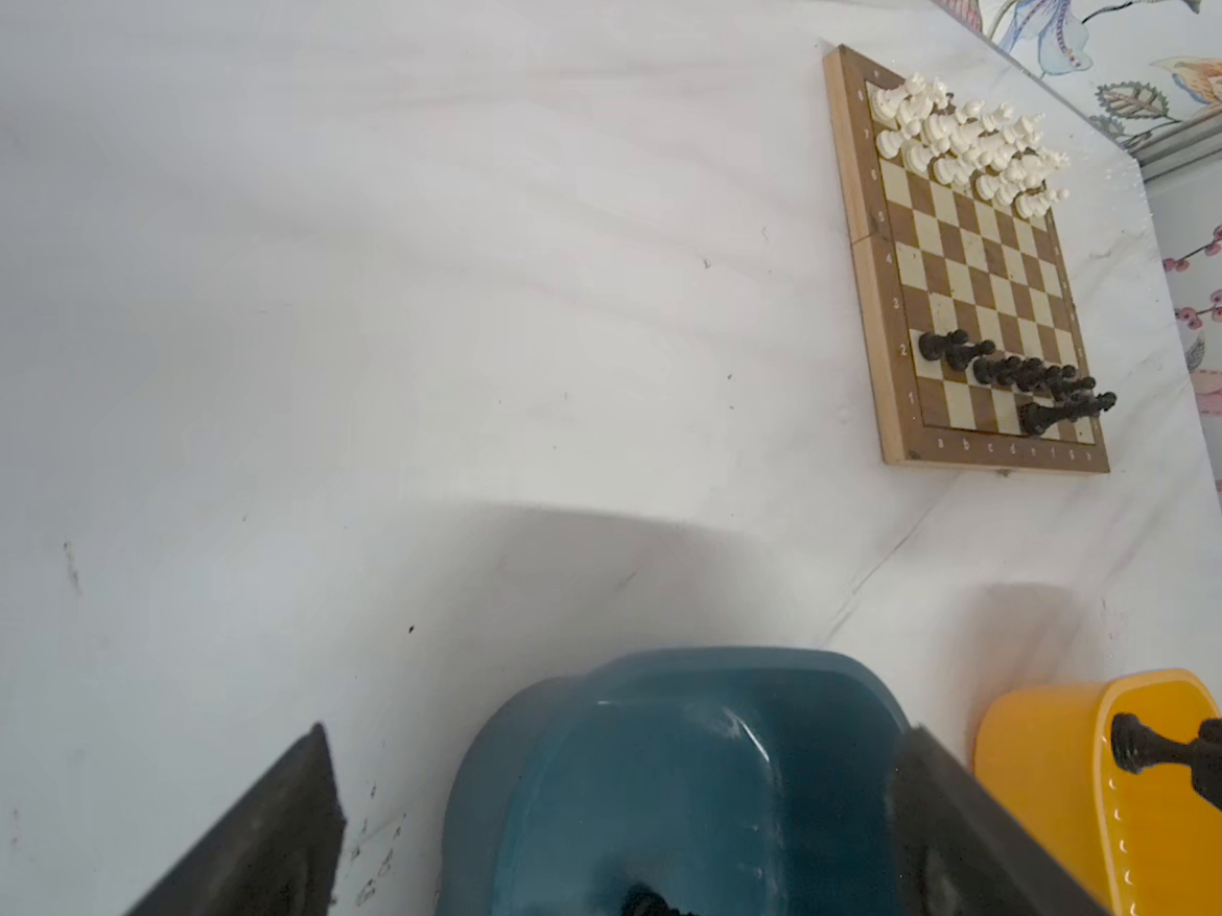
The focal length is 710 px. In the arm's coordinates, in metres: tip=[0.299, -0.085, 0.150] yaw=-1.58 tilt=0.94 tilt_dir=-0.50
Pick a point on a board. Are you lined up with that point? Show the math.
Board: at (869, 253)
Going straight down, the gripper lands at: (344, 699)
Error right in the picture ~ 0.260 m
Error up in the picture ~ 0.205 m
Picture right, in the arm's axes = (cos(yaw), sin(yaw)) = (cos(-1.58), sin(-1.58)) = (-0.009, -1.000)
Picture up, in the arm's axes = (-sin(yaw), cos(yaw)) = (1.000, -0.009)
Move = error right * picture right + error up * picture up = 0.260 * (-0.009, -1.000) + 0.205 * (1.000, -0.009) = (0.203, -0.262) m
Target = tip + move = (0.299, -0.085) + (0.203, -0.262) = (0.502, -0.347) m
Distance to move = sqrt(0.203**2 + (-0.262)**2) = 0.331 m
Lined up (within 0.02 m)? 0.331 >= 0.02, so no
